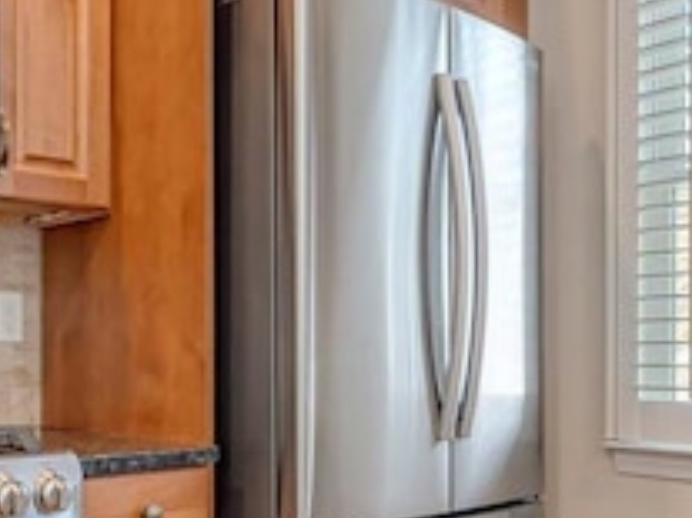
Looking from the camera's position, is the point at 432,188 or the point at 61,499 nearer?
the point at 61,499

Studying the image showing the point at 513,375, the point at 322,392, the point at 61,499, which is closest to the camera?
the point at 61,499

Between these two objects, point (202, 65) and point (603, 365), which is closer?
point (202, 65)

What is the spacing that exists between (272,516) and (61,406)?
2.14ft

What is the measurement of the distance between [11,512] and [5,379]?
0.77m

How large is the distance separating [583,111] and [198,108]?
3.58 feet

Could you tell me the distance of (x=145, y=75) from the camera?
80.6 inches

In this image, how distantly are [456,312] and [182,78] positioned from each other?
0.74m

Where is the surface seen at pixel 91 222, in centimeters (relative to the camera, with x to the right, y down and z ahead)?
(-57, -8, 216)

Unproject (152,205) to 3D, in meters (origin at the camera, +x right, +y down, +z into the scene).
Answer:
(-0.41, -0.11, 2.02)

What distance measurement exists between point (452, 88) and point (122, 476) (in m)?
1.05

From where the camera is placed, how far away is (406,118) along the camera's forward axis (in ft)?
6.74

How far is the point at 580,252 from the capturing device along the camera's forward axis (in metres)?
2.59

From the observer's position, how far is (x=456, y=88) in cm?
216

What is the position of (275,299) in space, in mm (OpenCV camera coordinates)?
(-140, 77, 1879)

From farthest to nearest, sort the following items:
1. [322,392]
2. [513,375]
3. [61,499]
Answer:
[513,375] → [322,392] → [61,499]

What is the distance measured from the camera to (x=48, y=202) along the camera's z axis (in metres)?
1.97

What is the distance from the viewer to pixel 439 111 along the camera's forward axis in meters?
2.12

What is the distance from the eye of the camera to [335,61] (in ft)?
6.36

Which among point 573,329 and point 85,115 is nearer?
point 85,115

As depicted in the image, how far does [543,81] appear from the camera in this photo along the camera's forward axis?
8.65 ft

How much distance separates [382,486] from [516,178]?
0.79 m

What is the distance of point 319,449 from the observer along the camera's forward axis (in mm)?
1855
